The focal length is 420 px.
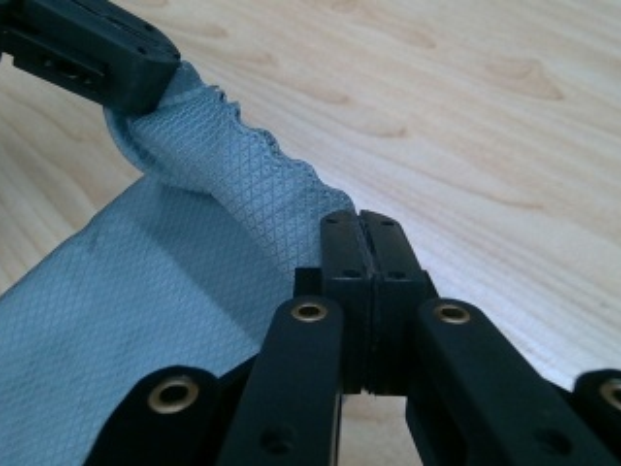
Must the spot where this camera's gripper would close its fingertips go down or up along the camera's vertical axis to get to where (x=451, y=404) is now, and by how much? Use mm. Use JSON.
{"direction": "down", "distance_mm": 17}

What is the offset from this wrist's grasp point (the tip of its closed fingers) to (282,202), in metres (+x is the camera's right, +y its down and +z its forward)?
(-0.019, -0.015, 0.004)

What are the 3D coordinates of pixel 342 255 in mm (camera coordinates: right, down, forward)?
(6, 4, 84)

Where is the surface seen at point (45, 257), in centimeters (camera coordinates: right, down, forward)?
(-10.8, 1.0, 17.4)

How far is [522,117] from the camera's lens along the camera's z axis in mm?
190

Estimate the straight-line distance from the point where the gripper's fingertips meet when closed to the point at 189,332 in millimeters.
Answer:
61

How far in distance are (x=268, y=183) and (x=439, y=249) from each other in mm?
77

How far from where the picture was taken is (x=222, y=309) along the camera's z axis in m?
0.141

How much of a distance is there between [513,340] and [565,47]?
15.9 centimetres

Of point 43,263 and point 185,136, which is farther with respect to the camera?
point 43,263

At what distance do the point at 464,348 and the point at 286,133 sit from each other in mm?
152

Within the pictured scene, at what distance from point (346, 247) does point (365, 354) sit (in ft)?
0.071

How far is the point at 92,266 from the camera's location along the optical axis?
15.9 cm

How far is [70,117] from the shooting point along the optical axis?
0.210 metres

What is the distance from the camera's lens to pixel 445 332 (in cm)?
6.5

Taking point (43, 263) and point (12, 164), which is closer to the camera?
point (43, 263)

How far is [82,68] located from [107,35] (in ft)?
0.039

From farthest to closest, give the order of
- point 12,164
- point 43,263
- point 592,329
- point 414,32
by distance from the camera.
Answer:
1. point 414,32
2. point 12,164
3. point 43,263
4. point 592,329

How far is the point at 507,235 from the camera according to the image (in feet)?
0.533

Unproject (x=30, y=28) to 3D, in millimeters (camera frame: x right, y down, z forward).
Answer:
(-75, -55, 115)

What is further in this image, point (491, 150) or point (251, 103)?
point (251, 103)

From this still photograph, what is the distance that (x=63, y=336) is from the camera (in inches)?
5.70

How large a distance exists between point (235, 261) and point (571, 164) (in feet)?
0.477

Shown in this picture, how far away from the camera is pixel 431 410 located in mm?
68

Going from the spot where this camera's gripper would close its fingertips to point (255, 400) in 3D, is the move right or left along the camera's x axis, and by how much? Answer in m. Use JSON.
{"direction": "left", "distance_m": 0.019}

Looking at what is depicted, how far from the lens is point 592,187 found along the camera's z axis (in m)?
0.170

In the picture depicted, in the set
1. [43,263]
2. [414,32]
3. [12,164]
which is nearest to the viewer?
[43,263]
